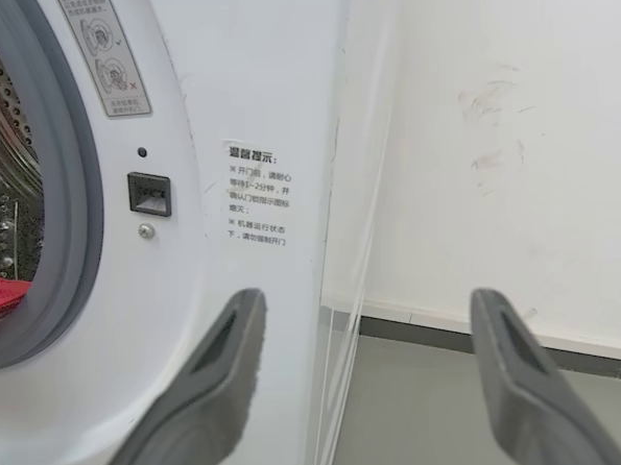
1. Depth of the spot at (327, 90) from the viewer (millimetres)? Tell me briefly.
The spot at (327, 90) has a depth from the camera of 229 mm.
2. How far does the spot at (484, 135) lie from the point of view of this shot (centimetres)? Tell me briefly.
Relative to the camera, the spot at (484, 135) sits at a depth of 80.6 cm.
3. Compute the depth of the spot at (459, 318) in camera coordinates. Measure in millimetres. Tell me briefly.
The spot at (459, 318) has a depth from the camera of 934 mm.
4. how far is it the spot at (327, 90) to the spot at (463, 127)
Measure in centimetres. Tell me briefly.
A string stretched from the spot at (327, 90) to the spot at (463, 127) would measure 63.5 cm.
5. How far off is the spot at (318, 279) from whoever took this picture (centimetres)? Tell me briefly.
The spot at (318, 279) sits 27.0 cm from the camera.
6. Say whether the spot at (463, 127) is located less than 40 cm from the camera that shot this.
no
